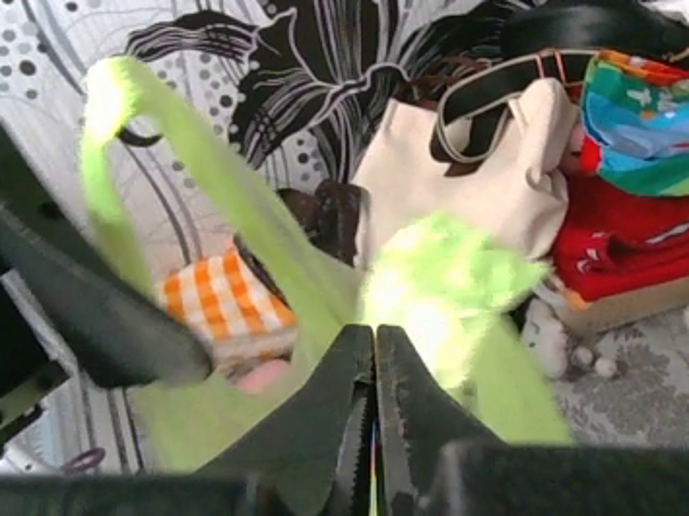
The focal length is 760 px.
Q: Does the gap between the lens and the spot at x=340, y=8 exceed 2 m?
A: no
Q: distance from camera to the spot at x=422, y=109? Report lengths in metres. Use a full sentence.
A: The spot at x=422, y=109 appears at a camera distance of 0.906 m.
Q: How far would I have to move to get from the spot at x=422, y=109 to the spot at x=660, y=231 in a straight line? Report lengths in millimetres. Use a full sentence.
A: The actual distance between the spot at x=422, y=109 and the spot at x=660, y=231 is close to 317 mm.
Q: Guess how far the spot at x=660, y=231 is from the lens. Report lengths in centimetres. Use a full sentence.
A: In camera coordinates, the spot at x=660, y=231 has a depth of 73.7 cm.
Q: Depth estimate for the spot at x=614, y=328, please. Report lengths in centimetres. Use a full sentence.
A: From where the picture was taken, the spot at x=614, y=328 is about 81.2 cm away.
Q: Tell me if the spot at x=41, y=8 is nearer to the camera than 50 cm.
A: no
